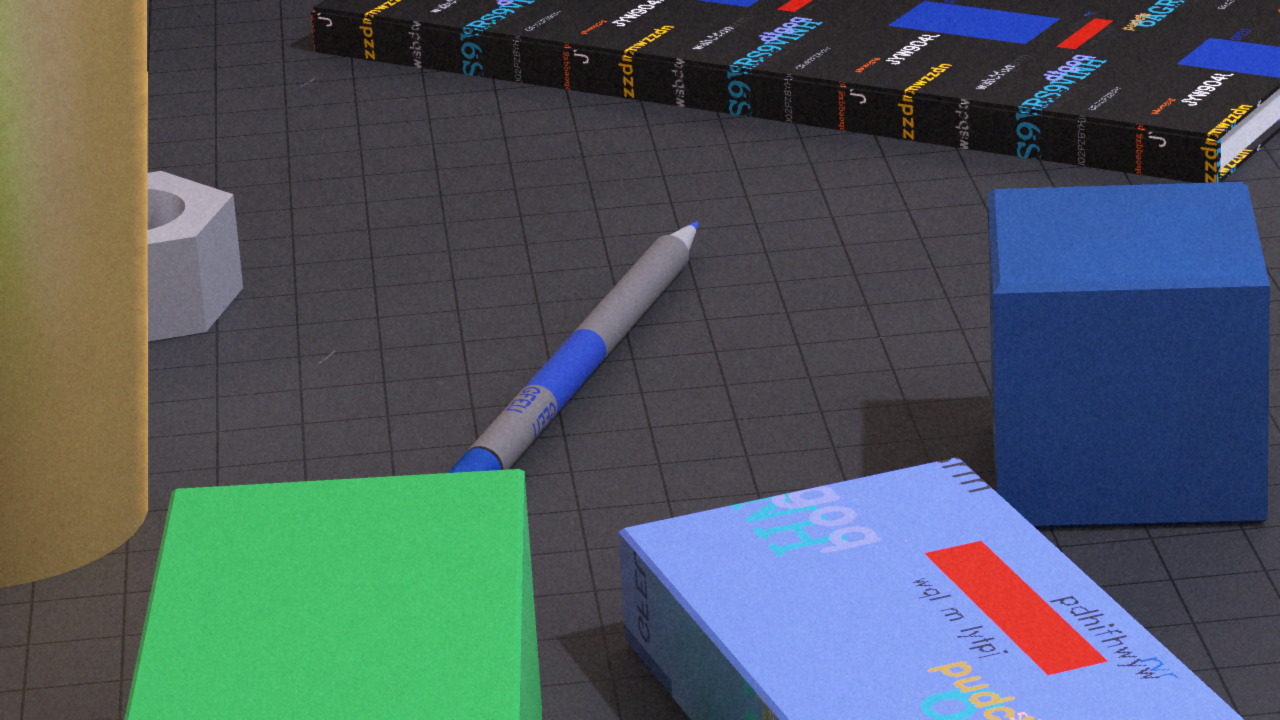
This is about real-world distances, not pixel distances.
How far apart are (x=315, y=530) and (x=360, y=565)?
0.014 m

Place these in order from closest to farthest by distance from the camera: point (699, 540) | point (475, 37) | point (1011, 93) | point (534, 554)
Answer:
point (699, 540), point (534, 554), point (1011, 93), point (475, 37)

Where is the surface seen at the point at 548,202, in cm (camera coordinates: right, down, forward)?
(-1.9, -3.3, 82.4)

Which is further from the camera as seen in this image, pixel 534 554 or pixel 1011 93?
pixel 1011 93

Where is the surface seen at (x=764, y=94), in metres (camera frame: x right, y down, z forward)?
(0.027, -0.058, 0.860)

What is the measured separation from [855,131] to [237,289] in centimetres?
14.7

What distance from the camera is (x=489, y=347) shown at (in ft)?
2.480

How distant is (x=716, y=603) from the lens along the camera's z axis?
1.992 ft

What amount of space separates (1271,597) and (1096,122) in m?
0.198

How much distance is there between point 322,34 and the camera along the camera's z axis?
3.007 ft

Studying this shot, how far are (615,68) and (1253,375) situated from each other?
25.5cm

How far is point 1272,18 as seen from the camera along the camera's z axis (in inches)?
34.32

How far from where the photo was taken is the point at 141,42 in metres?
0.657

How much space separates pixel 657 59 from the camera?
0.872m

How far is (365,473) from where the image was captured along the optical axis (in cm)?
70.7

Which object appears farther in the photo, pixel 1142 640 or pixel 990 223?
pixel 990 223

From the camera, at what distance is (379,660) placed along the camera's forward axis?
548mm
